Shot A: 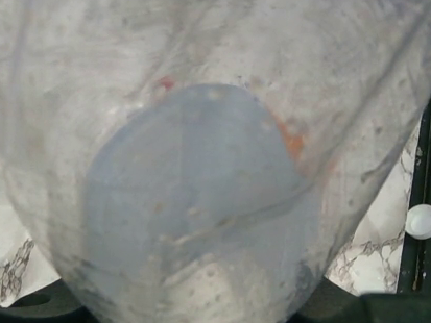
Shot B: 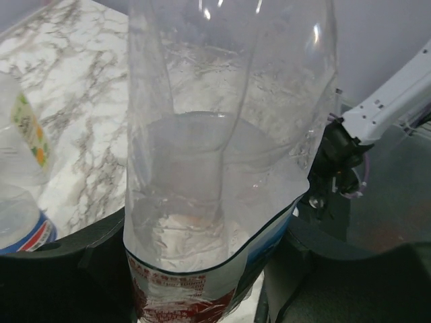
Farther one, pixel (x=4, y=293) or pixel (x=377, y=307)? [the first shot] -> pixel (x=4, y=293)
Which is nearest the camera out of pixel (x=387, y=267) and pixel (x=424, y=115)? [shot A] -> pixel (x=387, y=267)
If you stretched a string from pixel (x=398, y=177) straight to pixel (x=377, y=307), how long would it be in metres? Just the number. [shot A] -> 0.507
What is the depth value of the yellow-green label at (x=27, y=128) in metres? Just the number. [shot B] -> 0.357
